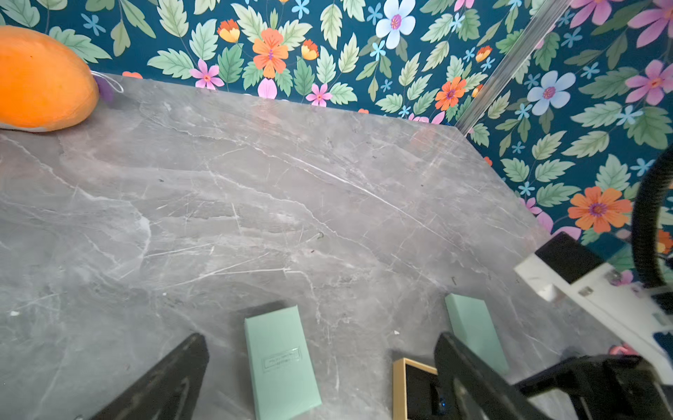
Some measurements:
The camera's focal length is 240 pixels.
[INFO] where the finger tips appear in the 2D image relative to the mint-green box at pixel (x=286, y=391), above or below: above
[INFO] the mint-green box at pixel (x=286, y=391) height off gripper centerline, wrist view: down: 12.1 cm
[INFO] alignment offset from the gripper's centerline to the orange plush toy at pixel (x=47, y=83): left: 31.3 cm / up: 8.8 cm
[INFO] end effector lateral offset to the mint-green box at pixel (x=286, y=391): left: 3.2 cm
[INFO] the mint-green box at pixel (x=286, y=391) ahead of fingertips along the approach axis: 4.7 cm
